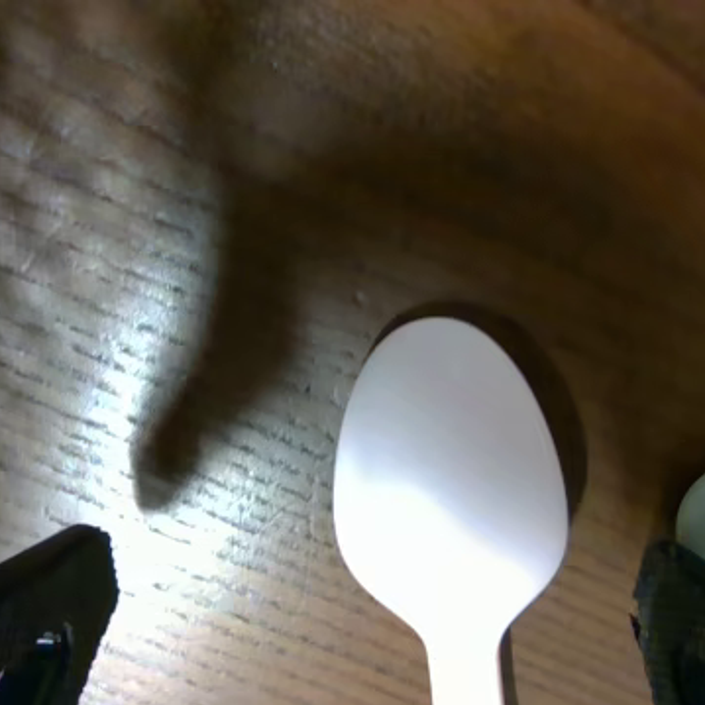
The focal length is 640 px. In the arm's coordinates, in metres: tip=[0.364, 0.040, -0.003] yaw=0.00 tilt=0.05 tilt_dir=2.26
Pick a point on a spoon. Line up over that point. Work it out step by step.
Spoon: pixel (450, 497)
Going straight down, the gripper lands at: (369, 565)
Gap right in the picture: about 0.011 m
Gap up in the picture: about 0.014 m
Picture right, in the arm's axes = (cos(yaw), sin(yaw)) = (cos(0.00), sin(0.00)) = (1.000, 0.000)
Picture up, in the arm's axes = (-sin(yaw), cos(yaw)) = (0.000, 1.000)
Move = gap right * picture right + gap up * picture up = 0.011 * (1.000, 0.000) + 0.014 * (0.000, 1.000) = (0.011, 0.014) m
Target = tip + move = (0.364, 0.040) + (0.011, 0.014) = (0.375, 0.054) m
Distance to move = sqrt(0.011^2 + 0.014^2) = 0.018 m
Lined up before the move (within 0.02 m)? 0.018 < 0.02, so yes
